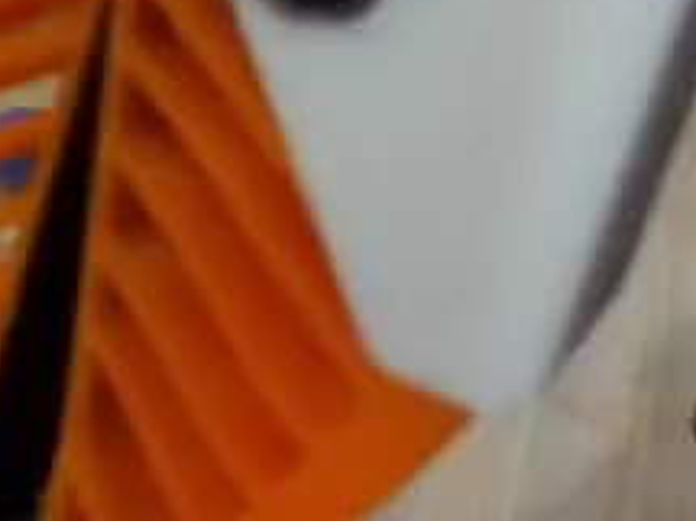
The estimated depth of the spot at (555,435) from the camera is 17.8 in.
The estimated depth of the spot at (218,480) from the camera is 4.8 in.
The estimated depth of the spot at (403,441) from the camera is 4.3 in.
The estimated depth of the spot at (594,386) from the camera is 18.9 in.
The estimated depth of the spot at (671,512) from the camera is 16.7 in.
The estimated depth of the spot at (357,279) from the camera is 3.9 in.
